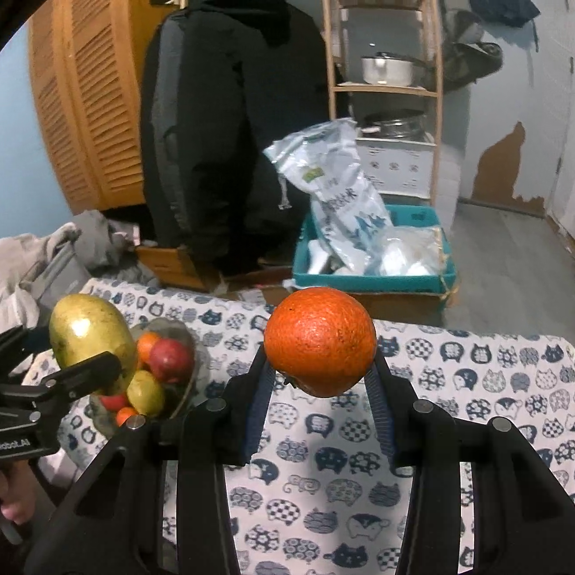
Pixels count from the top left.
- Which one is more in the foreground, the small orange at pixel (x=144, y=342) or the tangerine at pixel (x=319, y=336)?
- the tangerine
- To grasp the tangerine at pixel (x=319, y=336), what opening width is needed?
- 0.042 metres
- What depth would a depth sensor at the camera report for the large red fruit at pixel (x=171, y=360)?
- 0.339 metres
